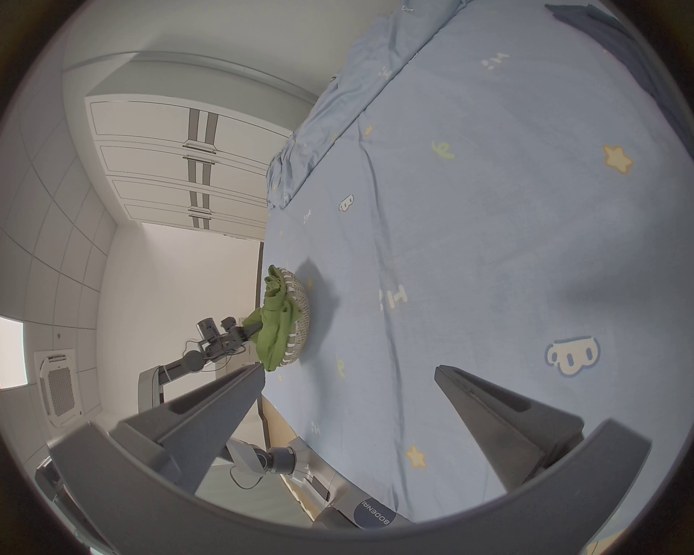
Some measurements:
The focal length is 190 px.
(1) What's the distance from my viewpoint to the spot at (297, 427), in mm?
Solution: 492 mm
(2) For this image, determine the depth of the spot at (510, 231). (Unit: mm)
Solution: 152 mm
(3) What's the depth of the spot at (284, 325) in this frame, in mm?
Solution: 393 mm
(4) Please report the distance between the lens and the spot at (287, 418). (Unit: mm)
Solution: 557 mm
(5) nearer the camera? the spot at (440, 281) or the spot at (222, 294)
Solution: The spot at (440, 281)
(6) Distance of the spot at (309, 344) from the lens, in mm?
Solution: 477 mm
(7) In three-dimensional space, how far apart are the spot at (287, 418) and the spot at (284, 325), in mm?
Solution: 435 mm
